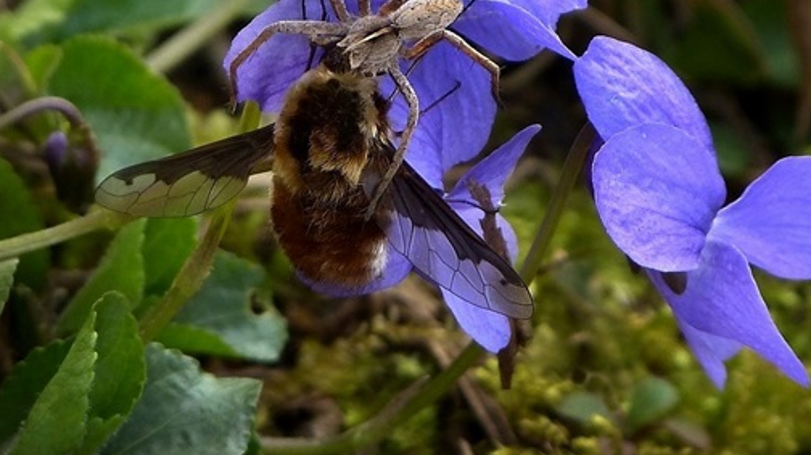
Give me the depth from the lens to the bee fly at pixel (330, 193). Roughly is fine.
It's roughly 4 inches from the lens.

